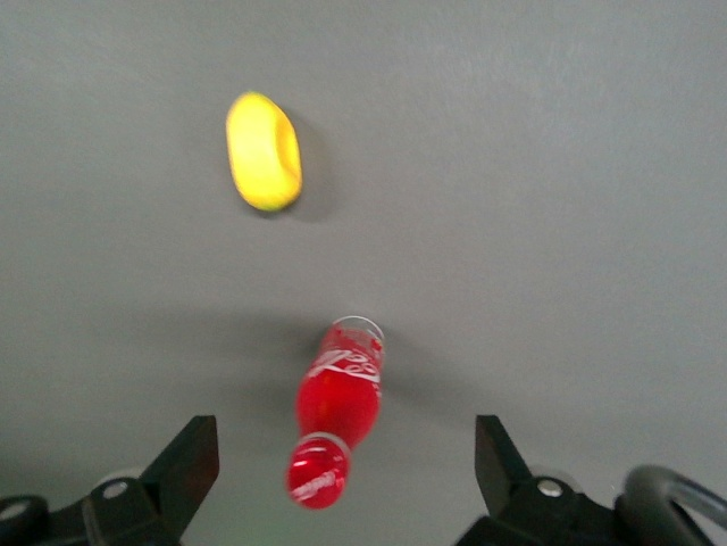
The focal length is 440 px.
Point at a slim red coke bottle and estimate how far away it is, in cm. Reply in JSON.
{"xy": [339, 393], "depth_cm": 24.2}
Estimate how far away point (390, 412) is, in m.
0.383
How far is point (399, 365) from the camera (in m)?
0.374
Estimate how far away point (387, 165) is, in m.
0.344
